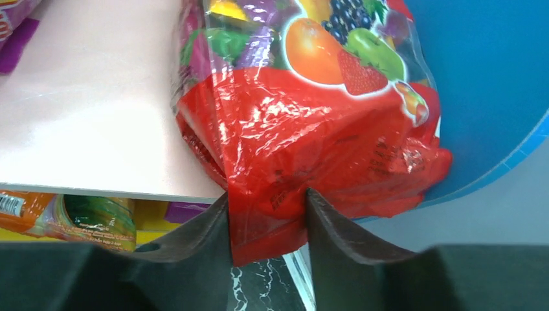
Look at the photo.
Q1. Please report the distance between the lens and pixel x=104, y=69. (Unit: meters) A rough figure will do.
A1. ~0.15 m

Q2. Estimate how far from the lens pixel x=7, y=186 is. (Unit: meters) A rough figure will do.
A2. ~0.13 m

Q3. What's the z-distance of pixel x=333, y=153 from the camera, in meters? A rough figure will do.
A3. ~0.12 m

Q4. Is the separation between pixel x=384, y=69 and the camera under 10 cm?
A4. no

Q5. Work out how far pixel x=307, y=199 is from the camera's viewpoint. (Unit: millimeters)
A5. ~127 mm

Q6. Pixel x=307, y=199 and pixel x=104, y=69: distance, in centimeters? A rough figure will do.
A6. ~13 cm

